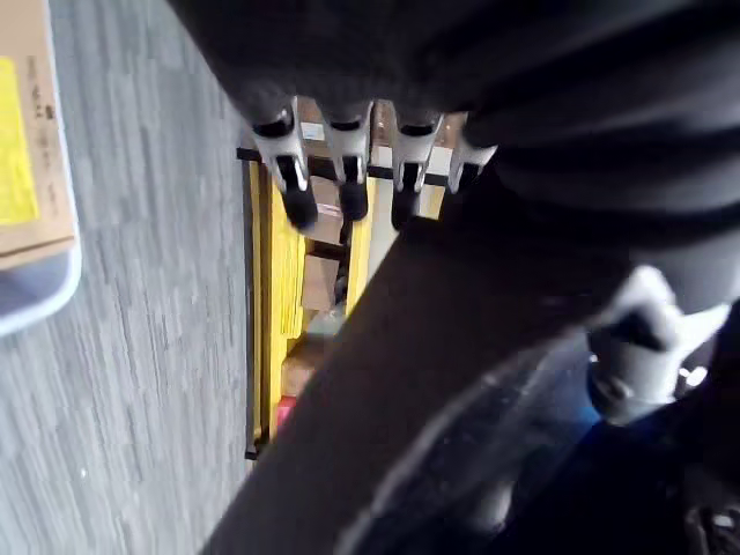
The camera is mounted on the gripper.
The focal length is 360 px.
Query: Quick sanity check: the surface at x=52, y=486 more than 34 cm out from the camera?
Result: yes
